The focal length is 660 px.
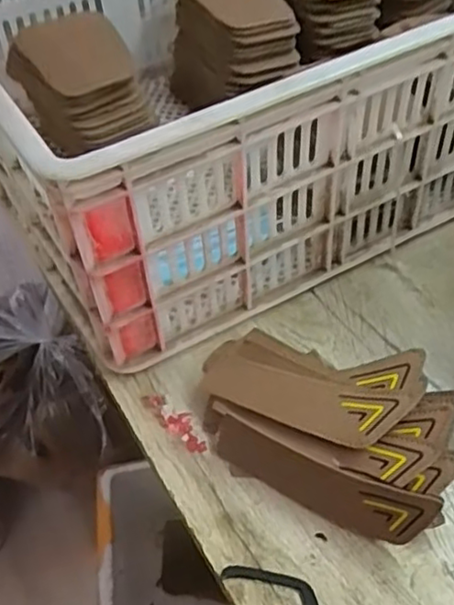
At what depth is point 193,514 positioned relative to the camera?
428 mm

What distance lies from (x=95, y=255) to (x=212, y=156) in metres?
0.097

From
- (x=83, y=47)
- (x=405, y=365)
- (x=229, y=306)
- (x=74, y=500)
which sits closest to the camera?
(x=405, y=365)

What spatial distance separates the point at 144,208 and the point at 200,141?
0.053 m

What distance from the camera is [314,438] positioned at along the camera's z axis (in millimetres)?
419

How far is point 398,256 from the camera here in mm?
605

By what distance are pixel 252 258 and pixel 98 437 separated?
484 mm

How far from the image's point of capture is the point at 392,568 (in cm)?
38.9

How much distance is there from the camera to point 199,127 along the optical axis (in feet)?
1.354

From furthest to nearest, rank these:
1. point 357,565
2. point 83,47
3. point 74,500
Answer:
point 74,500 → point 83,47 → point 357,565

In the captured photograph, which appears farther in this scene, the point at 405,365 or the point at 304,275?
the point at 304,275

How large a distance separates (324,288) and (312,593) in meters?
0.275

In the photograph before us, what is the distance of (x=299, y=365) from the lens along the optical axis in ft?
1.544

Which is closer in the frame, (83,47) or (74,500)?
(83,47)

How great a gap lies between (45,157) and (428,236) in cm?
37.2

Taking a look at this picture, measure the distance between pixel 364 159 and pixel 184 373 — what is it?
21.5 cm

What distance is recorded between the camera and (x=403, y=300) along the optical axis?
0.567 metres

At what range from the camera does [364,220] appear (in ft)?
1.921

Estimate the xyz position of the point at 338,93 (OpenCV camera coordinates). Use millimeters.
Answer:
(76, -136, 464)

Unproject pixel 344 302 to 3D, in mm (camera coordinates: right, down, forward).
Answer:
(101, 2, 568)

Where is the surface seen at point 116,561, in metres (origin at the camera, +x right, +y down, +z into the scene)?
(-0.141, 0.331, 0.803)

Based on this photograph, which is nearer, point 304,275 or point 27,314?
point 304,275

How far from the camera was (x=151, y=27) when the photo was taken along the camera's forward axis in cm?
83.6
